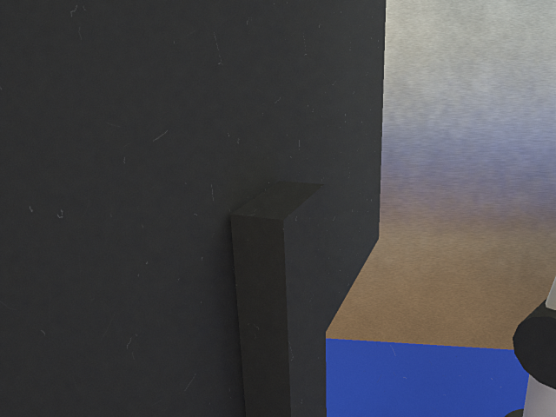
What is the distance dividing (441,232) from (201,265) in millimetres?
773

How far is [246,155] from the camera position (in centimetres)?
22.0

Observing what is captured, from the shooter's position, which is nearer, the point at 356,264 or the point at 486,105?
the point at 356,264

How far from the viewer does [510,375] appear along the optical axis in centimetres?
51.6

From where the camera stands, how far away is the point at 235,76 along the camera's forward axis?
204 millimetres

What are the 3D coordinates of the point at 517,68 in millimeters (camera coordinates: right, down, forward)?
(390, -228, 777)

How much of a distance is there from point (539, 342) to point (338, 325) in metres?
0.662

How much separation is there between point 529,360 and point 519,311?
2.058 feet

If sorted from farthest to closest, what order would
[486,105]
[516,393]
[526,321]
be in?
[486,105] > [516,393] > [526,321]

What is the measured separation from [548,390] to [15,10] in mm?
408

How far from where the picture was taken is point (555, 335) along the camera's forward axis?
0.337 metres

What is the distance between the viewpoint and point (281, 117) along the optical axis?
254 mm

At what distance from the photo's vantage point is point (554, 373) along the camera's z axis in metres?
0.344

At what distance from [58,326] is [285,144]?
162 mm

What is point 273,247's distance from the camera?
0.670ft

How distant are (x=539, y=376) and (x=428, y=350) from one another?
21.5 centimetres

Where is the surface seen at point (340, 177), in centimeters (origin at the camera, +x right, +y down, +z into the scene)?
(4.8, -2.4, 37.0)

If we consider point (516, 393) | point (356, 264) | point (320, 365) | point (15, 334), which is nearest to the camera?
point (15, 334)

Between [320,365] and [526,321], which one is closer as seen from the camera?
[320,365]

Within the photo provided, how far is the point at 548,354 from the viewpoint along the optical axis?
344mm

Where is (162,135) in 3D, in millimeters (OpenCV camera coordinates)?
(-39, -24, 161)

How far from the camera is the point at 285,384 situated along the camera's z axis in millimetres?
226
